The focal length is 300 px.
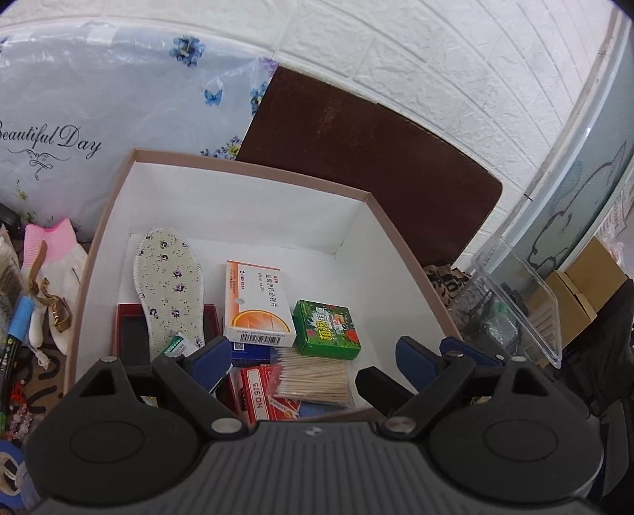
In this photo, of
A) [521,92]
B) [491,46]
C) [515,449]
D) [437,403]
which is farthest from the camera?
[521,92]

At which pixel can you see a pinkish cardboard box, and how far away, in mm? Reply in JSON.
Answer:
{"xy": [119, 206], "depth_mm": 218}

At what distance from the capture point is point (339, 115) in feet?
0.979

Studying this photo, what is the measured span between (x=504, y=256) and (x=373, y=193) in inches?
20.91

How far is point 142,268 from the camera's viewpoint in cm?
26.1

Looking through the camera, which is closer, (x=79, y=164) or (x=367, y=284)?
(x=79, y=164)

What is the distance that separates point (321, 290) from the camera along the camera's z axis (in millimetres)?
385

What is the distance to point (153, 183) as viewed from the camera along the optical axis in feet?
0.901

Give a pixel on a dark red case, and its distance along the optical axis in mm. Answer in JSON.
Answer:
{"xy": [131, 341], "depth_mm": 223}

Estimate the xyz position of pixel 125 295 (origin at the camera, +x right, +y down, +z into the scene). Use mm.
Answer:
(-187, 27, 250)

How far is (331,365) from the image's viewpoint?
27.7 centimetres

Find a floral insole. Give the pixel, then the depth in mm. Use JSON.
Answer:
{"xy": [170, 285], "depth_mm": 267}

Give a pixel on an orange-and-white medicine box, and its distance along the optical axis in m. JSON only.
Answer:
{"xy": [258, 305], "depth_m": 0.278}

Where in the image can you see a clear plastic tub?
(523, 297)

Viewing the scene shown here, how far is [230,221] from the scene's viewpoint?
34.9 cm

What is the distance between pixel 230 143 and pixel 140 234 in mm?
156

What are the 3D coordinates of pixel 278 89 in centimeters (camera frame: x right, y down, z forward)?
(-3.4, -18.2, 25.8)

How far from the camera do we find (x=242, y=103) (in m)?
0.255

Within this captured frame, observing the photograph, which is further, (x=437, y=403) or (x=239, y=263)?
(x=239, y=263)

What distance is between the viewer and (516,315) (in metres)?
0.345

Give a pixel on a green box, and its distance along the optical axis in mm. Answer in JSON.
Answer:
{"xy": [327, 329], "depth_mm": 288}

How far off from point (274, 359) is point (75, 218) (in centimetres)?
28.7

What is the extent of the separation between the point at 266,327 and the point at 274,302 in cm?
3.9
